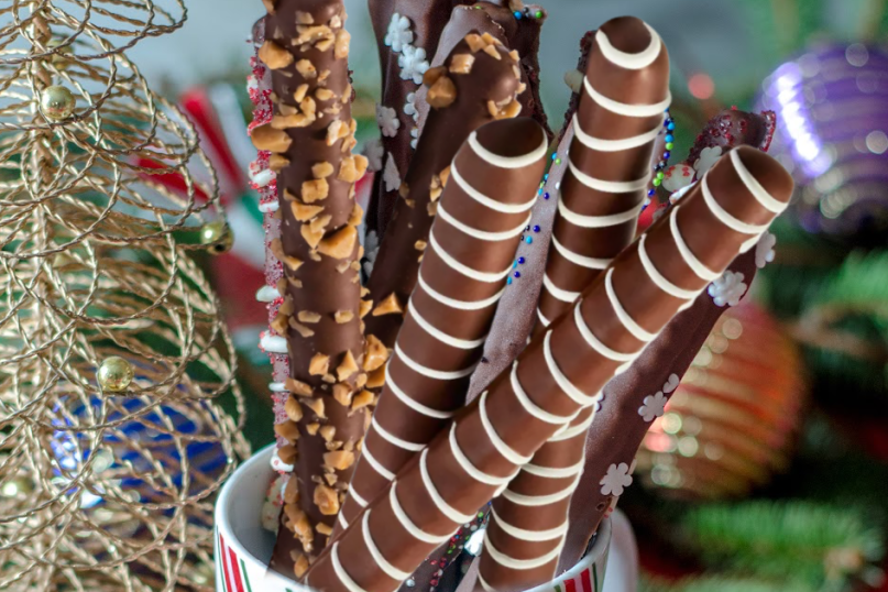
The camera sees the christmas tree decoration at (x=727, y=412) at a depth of 49.2 cm.
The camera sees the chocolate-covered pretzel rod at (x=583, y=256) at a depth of 23.4 cm.
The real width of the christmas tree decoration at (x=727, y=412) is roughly 5.3 cm.
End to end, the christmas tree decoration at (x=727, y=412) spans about 7.5 cm.
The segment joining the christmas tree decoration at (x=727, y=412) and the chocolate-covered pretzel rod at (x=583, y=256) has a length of 28.2 cm.
